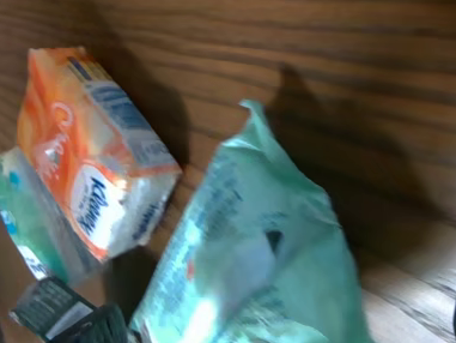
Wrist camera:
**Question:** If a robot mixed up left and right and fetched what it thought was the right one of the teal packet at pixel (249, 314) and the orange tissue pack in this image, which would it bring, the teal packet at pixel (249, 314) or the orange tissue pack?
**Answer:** the orange tissue pack

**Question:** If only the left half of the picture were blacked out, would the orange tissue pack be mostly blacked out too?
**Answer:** yes

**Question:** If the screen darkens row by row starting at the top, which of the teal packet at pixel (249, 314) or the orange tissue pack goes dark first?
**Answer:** the orange tissue pack

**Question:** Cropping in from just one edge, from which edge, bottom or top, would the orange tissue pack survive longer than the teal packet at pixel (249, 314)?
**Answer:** bottom

